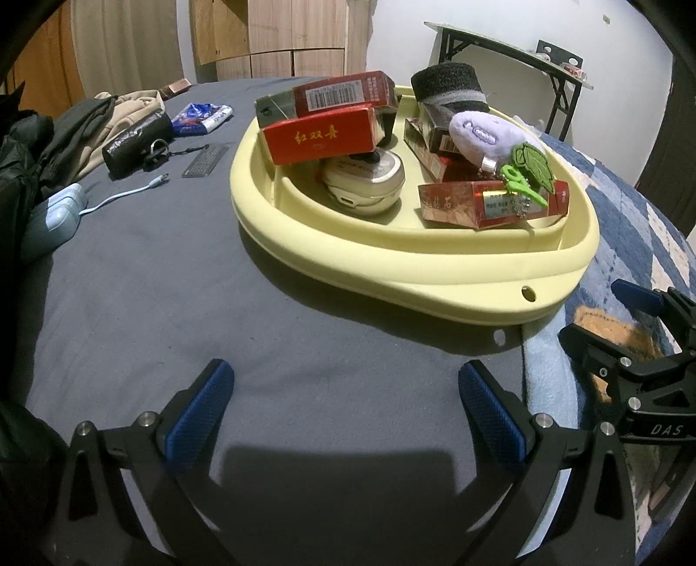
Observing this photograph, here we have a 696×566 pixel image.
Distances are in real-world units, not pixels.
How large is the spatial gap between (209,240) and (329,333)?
9.4cm

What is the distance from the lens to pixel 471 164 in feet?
0.45

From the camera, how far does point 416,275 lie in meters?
0.09

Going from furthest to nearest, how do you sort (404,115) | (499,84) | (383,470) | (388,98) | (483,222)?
(499,84)
(404,115)
(388,98)
(483,222)
(383,470)

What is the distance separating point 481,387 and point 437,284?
42mm

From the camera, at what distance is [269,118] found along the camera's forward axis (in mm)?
138

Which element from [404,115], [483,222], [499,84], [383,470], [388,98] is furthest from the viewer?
[499,84]

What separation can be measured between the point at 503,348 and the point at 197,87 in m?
0.65

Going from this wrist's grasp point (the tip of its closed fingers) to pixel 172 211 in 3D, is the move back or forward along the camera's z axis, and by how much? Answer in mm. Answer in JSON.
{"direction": "forward", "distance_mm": 28}

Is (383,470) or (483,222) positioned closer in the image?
(383,470)

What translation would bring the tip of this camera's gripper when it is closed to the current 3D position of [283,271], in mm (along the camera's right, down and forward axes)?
(-31, -42, 2)

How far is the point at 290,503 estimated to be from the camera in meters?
0.07

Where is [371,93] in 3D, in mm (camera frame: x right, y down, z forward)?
(15, -109, 122)

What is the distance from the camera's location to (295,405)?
0.315 ft

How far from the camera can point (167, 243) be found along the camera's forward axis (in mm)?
142

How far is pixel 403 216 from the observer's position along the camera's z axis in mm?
155

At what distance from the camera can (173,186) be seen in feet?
0.58

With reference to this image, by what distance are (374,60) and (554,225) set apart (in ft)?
6.89

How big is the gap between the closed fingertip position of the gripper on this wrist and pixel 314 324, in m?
0.03

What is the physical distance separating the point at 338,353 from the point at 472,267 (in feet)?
0.21

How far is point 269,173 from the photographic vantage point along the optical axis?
6.10 inches

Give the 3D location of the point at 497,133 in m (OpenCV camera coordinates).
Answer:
(0.082, -0.082, 0.109)

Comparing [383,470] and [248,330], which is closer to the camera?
[383,470]

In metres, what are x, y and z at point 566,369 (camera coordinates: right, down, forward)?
(0.115, 0.043, 0.098)

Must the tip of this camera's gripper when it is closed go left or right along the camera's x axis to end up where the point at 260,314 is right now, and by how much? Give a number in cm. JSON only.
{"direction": "left", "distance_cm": 3.9}

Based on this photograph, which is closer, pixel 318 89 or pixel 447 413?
pixel 447 413

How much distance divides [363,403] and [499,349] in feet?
0.23
